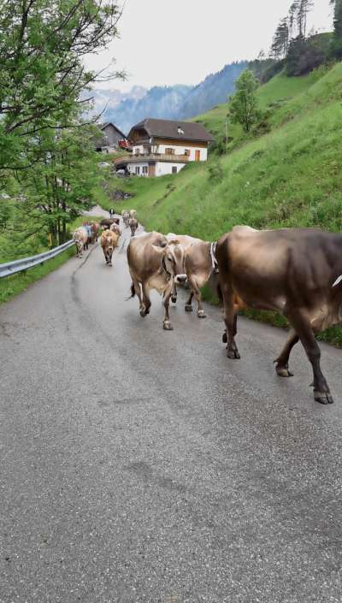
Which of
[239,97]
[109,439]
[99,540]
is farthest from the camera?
[239,97]

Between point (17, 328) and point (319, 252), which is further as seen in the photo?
point (17, 328)

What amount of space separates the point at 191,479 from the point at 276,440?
43.6 inches

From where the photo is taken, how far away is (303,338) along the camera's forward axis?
5.27 m

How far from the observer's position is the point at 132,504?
122 inches

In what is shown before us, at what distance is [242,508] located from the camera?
3.07 metres

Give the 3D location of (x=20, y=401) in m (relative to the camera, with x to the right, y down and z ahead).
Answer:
(-1.80, 1.19, 4.83)

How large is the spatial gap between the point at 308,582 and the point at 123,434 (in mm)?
2182

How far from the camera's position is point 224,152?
40688 mm

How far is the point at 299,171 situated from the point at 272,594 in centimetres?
1553

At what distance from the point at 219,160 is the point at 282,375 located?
28520mm

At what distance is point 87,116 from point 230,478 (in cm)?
1584

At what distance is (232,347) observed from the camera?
6.70 metres

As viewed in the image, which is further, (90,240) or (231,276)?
(90,240)

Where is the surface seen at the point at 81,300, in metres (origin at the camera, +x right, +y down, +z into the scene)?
(-2.51, -0.02, 11.40)

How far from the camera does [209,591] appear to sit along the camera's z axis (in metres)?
2.37

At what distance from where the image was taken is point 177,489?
3.28 metres

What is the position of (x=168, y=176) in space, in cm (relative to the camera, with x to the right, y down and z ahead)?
(-49, -2049, 6662)

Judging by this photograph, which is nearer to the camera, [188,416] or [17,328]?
[188,416]

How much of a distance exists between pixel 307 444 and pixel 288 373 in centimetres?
185

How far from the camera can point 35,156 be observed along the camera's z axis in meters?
12.5

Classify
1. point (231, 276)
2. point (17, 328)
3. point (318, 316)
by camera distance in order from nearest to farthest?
point (318, 316) → point (231, 276) → point (17, 328)

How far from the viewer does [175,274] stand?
8.51m
